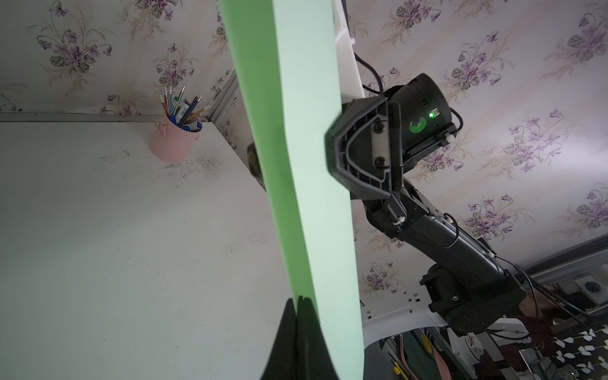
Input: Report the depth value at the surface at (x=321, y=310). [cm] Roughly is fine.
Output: 10
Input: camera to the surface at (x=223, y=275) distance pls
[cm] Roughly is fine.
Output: 51
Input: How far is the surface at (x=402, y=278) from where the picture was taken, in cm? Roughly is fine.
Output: 75
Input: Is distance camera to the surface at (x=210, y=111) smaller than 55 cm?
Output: no
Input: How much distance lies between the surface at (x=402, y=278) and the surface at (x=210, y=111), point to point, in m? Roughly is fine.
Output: 0.94
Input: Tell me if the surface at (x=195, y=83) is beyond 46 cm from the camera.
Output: yes
